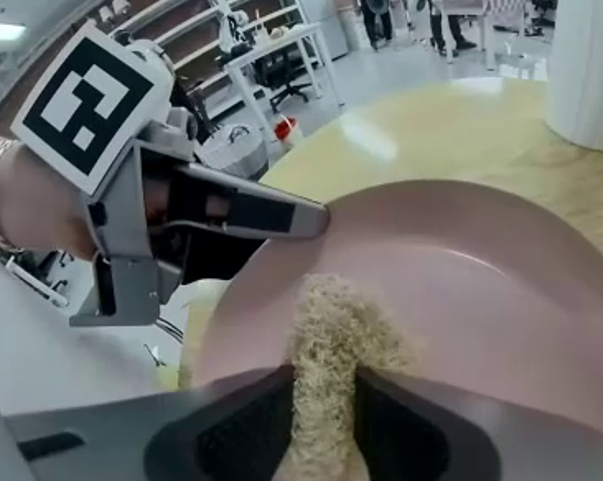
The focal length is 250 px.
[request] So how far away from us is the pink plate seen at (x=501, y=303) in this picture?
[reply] around 119 millimeters
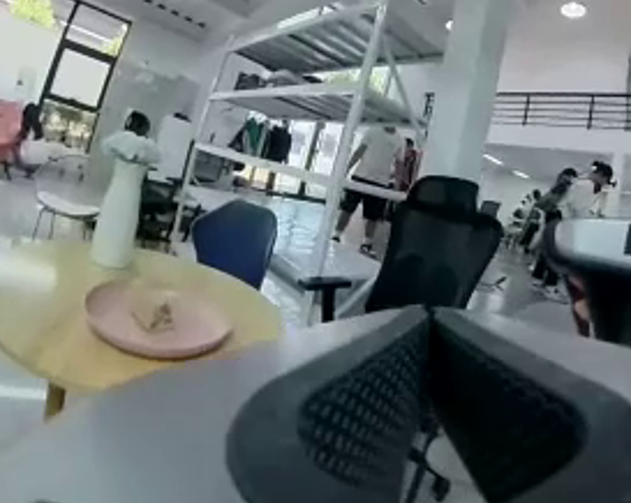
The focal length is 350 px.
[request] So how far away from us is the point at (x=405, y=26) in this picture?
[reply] around 1453 millimeters
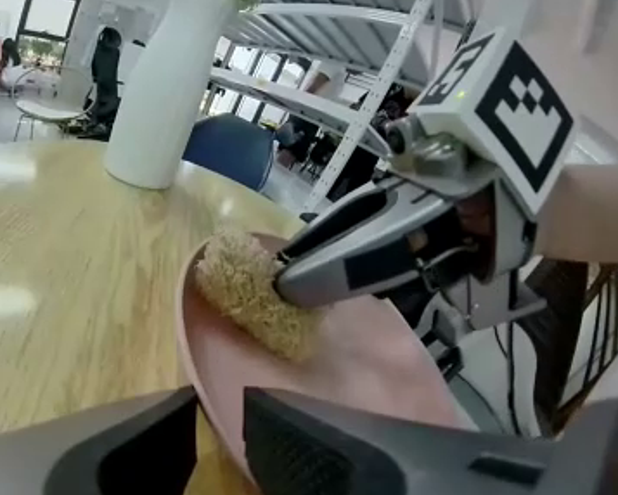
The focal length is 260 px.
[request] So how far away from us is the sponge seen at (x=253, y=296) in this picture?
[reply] around 153 millimeters
